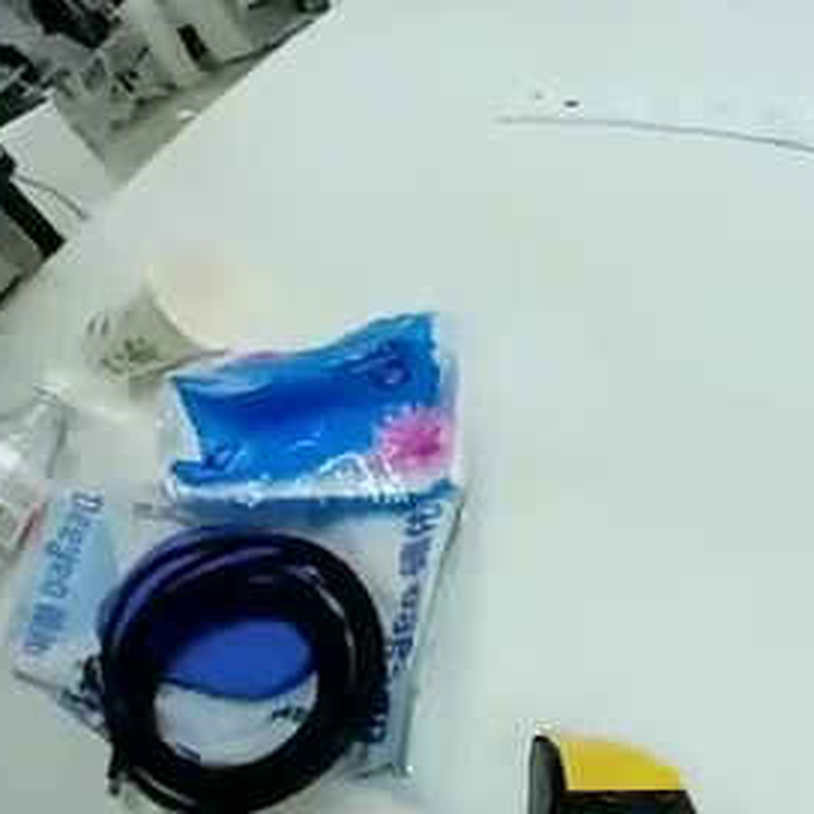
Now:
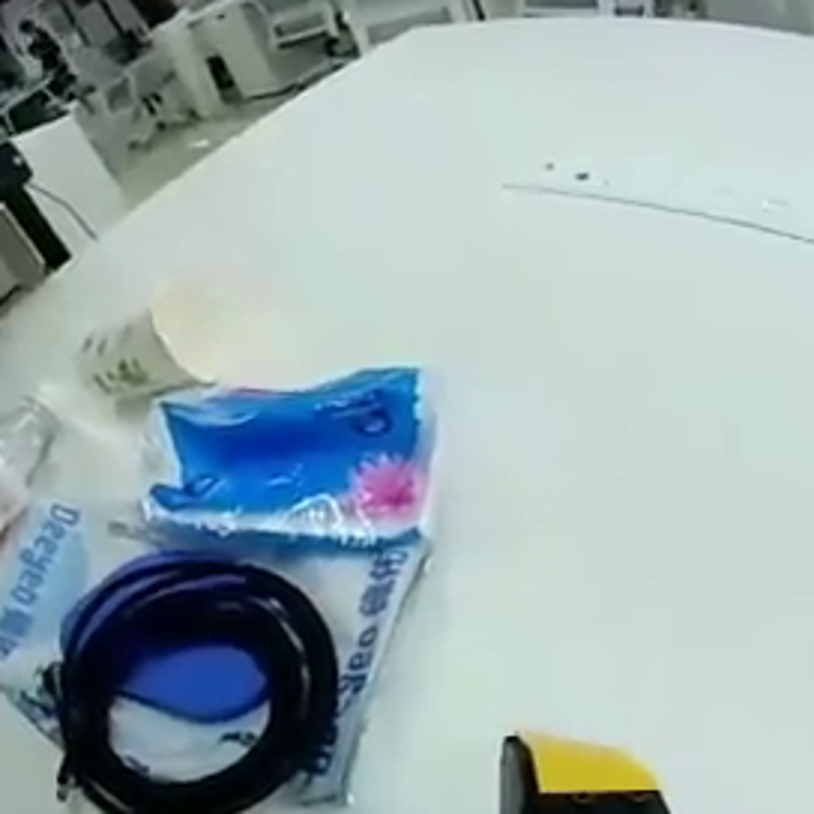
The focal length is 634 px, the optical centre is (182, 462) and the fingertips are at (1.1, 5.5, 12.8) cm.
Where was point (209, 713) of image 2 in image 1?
[257, 691]
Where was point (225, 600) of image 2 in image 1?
[260, 573]
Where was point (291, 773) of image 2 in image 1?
[346, 745]
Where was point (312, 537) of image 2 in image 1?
[342, 498]
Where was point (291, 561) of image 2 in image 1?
[324, 525]
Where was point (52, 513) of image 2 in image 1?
[74, 502]
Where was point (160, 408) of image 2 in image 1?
[171, 383]
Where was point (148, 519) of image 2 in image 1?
[172, 497]
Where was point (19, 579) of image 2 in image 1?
[48, 572]
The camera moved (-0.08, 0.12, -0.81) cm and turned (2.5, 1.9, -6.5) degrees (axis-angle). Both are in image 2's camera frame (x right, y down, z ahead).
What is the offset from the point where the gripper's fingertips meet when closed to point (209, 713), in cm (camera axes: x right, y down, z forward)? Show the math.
In image 1: (257, 691)
Lens distortion: too large to triangulate
Depth by eye ≈ 22.5 cm
Right of the camera ≈ 1.0 cm
Down from the camera ≈ 9.5 cm
From the fingertips = (right, down, depth) − fingertips = (1.0, 9.5, 22.5) − (1.1, 5.5, 12.8) = (-0.1, 4.0, 9.7) cm
Would the fingertips close on that exact spot? no
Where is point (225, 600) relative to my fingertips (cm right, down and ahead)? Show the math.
In image 1: (260, 573)
Lens distortion: small
With the camera's turn undone = (260, 573) rotated by (-2.5, -1.9, 6.5) degrees = (225, 608)
Parallax in y = 608 − 600 = 8 px, too small to triangulate
Depth by eye ≈ 24.3 cm
Right of the camera = (x − centre x) × depth ÷ focal length = (225 − 182) × 24.3 ÷ 634 = 1.6 cm
Down from the camera = (y − centre y) × depth ÷ focal length = (600 − 462) × 24.3 ÷ 634 = 5.3 cm
From the fingertips = (right, down, depth) − fingertips = (1.6, 5.3, 24.3) − (1.1, 5.5, 12.8) = (0.5, -0.2, 11.5) cm
Would the fingertips close on that exact spot? no
